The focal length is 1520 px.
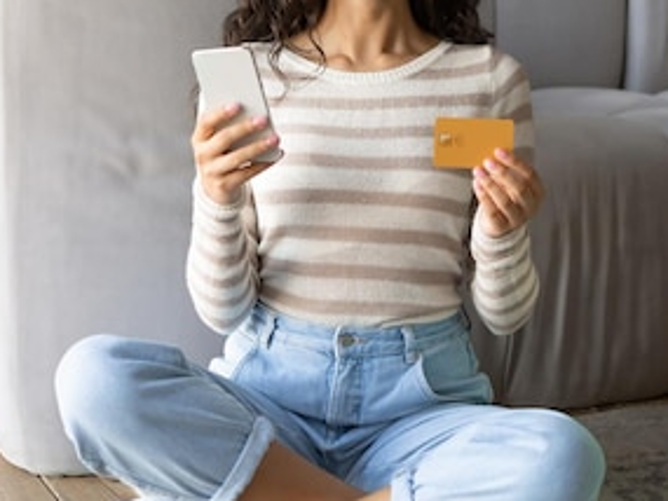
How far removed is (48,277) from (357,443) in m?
0.47

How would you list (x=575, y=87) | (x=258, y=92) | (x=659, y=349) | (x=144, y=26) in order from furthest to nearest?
(x=575, y=87) → (x=659, y=349) → (x=144, y=26) → (x=258, y=92)

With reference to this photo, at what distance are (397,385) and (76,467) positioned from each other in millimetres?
523

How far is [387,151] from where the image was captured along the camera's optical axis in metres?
1.54

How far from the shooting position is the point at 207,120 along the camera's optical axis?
1.42 m

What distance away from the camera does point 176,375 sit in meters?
1.50

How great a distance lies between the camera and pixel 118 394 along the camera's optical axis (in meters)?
1.46

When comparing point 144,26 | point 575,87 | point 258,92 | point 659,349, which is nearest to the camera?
point 258,92

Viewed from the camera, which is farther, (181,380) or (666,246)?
(666,246)

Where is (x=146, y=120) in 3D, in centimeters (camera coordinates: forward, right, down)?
(184, -23, -16)

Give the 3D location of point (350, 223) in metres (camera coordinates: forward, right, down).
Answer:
(1.55, 0.02, -0.03)

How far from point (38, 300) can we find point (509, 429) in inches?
26.2

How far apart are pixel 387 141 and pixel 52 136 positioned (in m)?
0.47

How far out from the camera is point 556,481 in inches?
55.2

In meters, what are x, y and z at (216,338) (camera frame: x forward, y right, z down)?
(1.92, -0.15, 0.11)

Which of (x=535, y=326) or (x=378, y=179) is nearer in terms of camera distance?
(x=378, y=179)

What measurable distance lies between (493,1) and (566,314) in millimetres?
617

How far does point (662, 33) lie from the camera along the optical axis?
8.92ft

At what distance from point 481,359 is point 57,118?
651 millimetres

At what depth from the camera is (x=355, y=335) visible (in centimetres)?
155

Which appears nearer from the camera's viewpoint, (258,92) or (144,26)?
(258,92)

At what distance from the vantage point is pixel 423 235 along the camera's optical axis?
1.55 m

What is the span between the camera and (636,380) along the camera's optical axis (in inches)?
84.8
